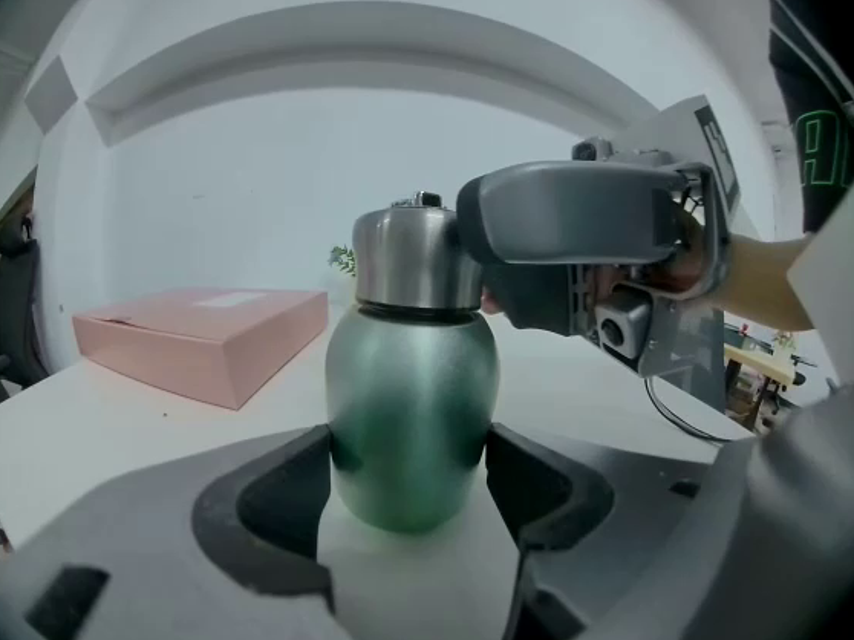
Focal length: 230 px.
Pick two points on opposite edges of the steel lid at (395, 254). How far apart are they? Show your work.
True size ≈ 3.4 cm
Edge pixels: (354, 254), (467, 254)
Size in the image = 467 − 354 = 113 px
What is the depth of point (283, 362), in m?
0.230
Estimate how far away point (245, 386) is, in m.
0.163
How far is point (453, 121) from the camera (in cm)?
47.9
